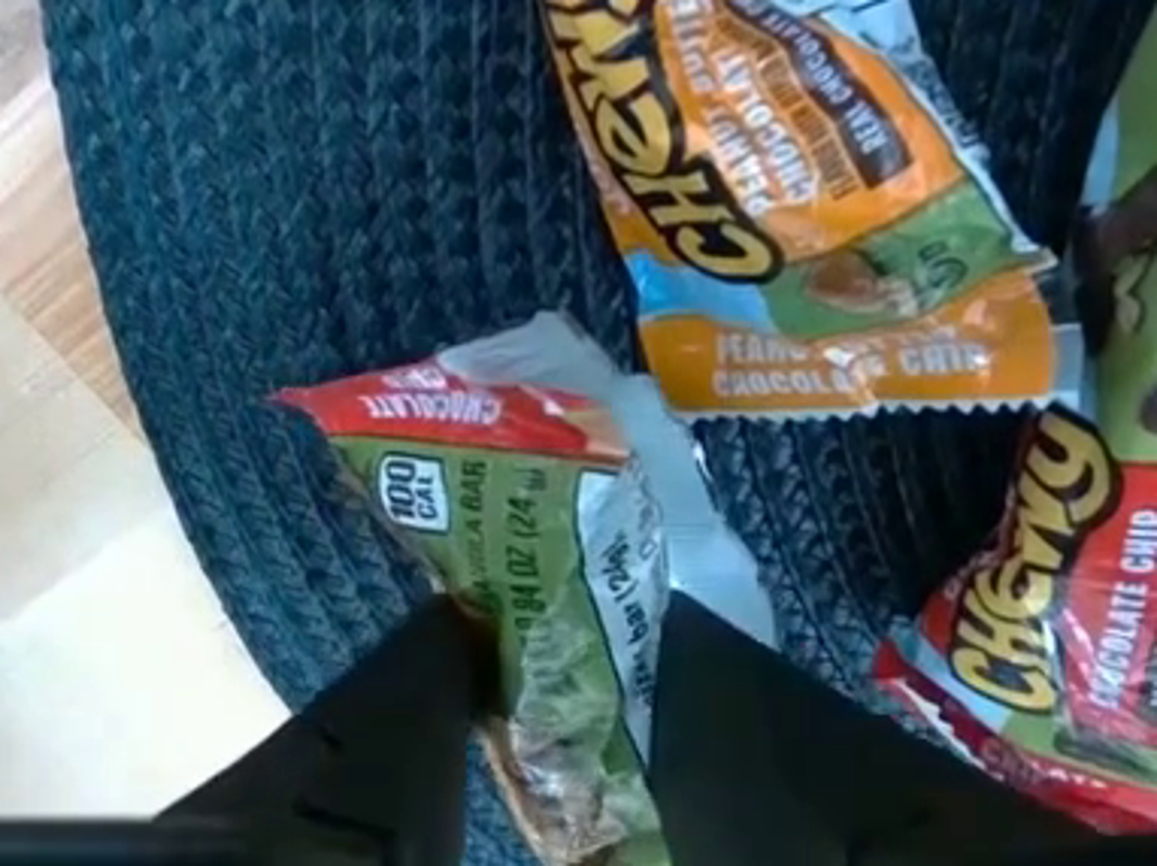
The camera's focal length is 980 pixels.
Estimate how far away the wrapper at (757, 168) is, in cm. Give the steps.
Actual size ~ 3.1 cm
Edge pixels: (606, 216), (952, 108)
Size in the image = sqrt((952 - 606)**2 + (216 - 108)**2) = 362 px
Depth = focal length * actual size / size in the image = 980 * 3.1 / 362 = 8.4 cm
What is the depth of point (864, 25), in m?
0.09
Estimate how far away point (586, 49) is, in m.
0.09
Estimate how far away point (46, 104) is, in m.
0.11
